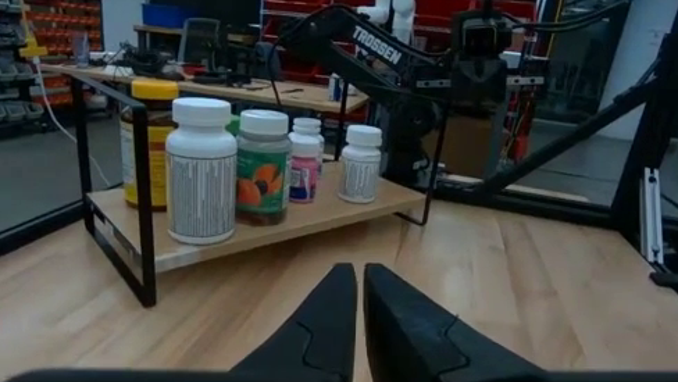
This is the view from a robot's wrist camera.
I'd like to know which is nearer the camera: the point at (17, 129) or the point at (213, 214). The point at (213, 214) is closer to the camera.
I'd like to know which is nearer the camera: the point at (31, 154) or the point at (536, 236). The point at (536, 236) is closer to the camera.
I'd like to know which is nearer the camera: the point at (436, 279) or the point at (221, 189). The point at (221, 189) is closer to the camera.
Guess how far the point at (285, 295) is from the lens. Estimated at 43.9 cm.
